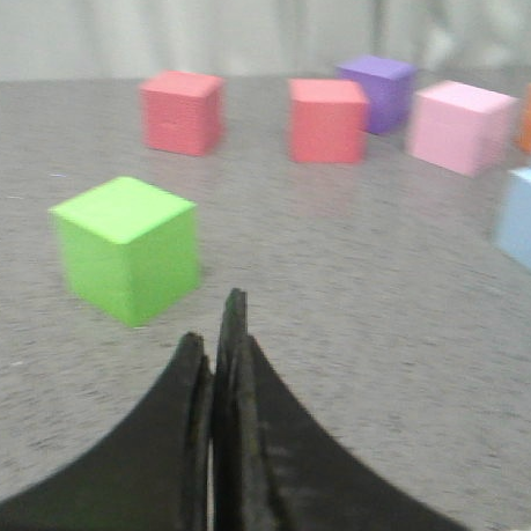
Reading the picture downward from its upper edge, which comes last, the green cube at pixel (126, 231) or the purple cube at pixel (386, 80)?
the green cube
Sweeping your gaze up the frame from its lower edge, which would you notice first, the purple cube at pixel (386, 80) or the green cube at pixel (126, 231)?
the green cube
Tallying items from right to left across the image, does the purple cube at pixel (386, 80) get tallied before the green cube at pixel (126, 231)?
yes
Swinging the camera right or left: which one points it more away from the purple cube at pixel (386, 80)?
left
